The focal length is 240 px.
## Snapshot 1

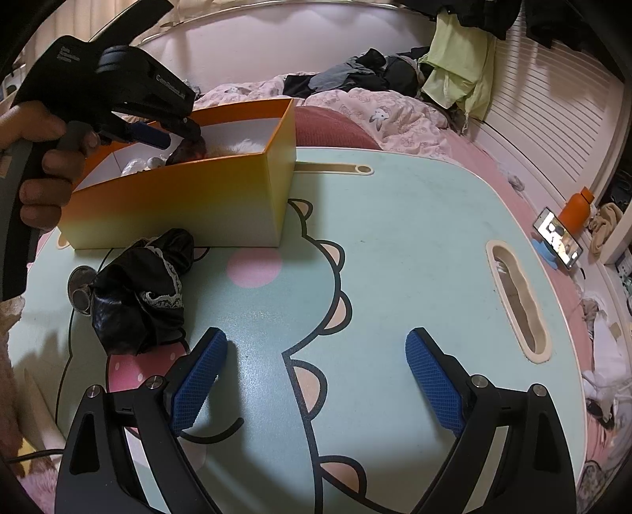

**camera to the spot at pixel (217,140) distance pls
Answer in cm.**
Roughly 20.9 cm

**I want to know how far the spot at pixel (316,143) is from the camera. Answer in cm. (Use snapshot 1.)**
Roughly 26.3 cm

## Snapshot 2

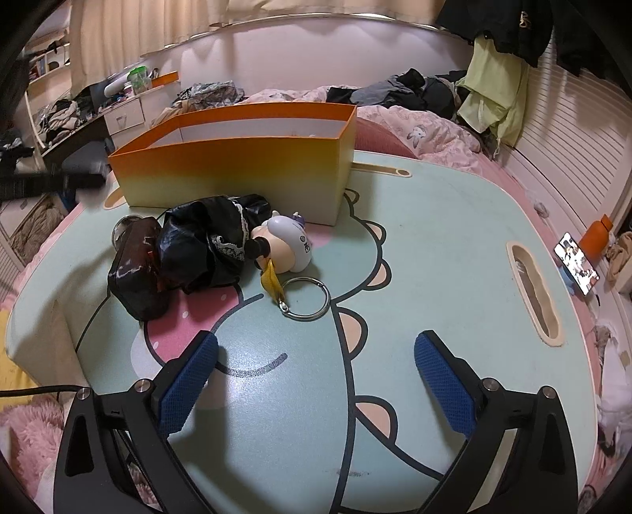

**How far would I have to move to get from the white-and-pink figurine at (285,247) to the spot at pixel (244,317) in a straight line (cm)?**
Roughly 4.5 cm

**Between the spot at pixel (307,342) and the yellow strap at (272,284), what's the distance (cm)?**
Roughly 3.4 cm

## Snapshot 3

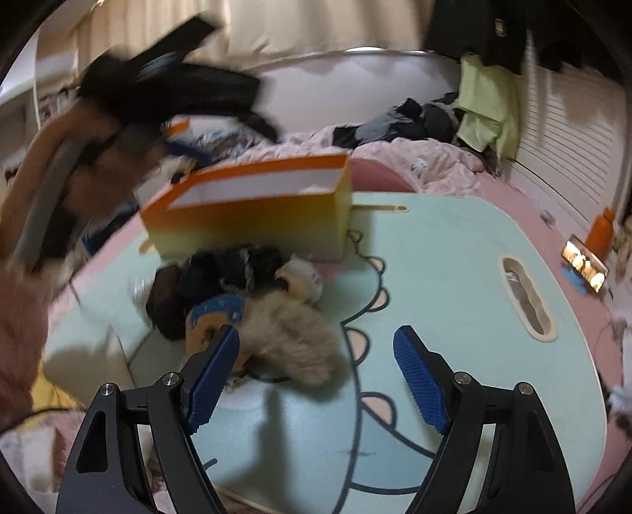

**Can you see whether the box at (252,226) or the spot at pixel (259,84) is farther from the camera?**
The box at (252,226)

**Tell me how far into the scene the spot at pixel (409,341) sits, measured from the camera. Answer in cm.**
Roughly 9.4 cm

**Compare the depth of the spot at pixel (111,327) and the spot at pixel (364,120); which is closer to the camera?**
The spot at pixel (111,327)

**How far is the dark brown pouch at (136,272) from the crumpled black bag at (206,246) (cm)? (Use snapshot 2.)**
Roughly 4.2 cm

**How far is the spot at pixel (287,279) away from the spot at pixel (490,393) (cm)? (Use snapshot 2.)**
Roughly 12.0 cm

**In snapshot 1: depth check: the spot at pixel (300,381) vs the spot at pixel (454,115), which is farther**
The spot at pixel (454,115)

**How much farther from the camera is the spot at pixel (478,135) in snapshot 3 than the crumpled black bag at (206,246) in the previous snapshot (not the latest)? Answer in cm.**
63.8 cm

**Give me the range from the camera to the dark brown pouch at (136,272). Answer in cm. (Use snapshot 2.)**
Roughly 10.1 cm

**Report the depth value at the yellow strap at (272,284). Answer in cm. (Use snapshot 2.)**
Roughly 12.7 cm

